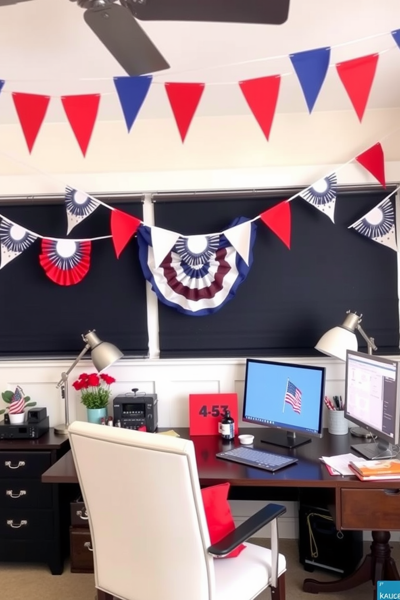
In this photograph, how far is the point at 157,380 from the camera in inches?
122

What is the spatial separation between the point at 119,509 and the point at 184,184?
1874 mm

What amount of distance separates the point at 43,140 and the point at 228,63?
1.25m

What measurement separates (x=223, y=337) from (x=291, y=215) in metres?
0.79

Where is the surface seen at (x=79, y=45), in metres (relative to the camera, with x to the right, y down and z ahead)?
(-0.49, -1.04, 2.21)

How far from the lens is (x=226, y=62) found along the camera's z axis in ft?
7.93

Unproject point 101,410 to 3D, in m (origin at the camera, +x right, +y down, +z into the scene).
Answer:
(-0.54, 0.60, 2.94)

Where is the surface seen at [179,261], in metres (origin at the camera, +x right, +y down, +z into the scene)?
(-0.11, -0.21, 3.01)

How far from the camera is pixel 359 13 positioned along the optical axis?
2002 mm

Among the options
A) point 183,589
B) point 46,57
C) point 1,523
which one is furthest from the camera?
point 1,523

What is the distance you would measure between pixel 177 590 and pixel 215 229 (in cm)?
191

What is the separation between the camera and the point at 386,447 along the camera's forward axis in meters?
2.35

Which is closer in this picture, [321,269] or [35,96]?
[35,96]

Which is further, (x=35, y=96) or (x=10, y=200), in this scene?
(x=10, y=200)

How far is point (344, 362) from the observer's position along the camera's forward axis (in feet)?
9.84

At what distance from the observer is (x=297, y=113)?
3.02 metres

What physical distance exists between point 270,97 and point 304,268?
1.01m

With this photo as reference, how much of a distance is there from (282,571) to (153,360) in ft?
4.66

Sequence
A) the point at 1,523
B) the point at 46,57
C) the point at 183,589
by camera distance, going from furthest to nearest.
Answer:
1. the point at 1,523
2. the point at 46,57
3. the point at 183,589

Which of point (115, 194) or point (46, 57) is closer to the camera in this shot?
point (46, 57)

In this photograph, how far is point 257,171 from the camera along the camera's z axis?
9.84ft

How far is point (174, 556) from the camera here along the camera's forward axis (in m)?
1.66

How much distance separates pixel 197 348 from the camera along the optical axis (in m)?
3.08
